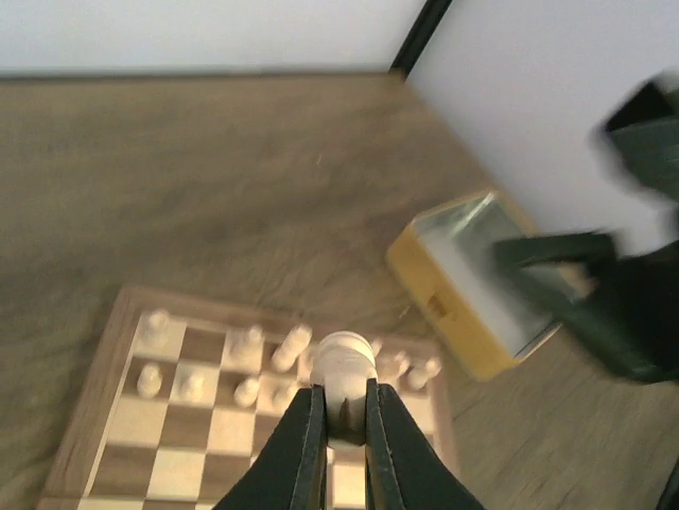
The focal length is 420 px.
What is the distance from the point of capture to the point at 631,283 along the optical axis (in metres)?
0.186

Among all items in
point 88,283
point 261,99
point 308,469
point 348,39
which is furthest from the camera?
point 348,39

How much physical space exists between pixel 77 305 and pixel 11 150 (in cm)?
17.2

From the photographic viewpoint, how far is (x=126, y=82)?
0.481 m

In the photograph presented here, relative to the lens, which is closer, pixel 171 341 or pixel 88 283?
pixel 171 341

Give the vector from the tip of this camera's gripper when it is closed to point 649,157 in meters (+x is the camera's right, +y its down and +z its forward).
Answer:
(0.085, -0.063, 0.020)

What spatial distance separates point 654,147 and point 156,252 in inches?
14.35

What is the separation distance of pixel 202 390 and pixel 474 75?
0.679 metres

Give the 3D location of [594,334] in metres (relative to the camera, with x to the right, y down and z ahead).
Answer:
(0.104, 0.031, 0.171)

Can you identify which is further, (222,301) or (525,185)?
(525,185)

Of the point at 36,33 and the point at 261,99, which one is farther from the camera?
the point at 261,99

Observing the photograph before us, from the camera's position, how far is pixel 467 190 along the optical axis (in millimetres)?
640

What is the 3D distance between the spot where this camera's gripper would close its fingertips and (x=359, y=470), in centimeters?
24.9

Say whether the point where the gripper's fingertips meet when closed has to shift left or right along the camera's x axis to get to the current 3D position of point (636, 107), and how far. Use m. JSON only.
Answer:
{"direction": "right", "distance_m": 0.140}

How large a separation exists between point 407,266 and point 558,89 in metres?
0.409

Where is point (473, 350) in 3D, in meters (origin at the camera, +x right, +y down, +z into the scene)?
(0.133, 0.093, 0.425)

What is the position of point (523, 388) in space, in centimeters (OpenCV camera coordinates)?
(19.9, 14.3, 45.7)

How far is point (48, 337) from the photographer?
30.0cm

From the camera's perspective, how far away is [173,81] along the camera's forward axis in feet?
1.683

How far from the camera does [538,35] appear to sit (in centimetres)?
63.1

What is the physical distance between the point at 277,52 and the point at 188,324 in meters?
0.478

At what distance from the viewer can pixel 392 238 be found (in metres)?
0.509

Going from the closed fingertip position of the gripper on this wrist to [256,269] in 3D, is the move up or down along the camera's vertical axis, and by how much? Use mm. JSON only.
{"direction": "up", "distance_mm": 24}

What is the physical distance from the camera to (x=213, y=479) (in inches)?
10.60

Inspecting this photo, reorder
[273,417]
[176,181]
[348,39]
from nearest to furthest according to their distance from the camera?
[273,417]
[176,181]
[348,39]

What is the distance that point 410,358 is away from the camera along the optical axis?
0.388 meters

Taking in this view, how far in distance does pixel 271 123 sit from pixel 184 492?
0.429m
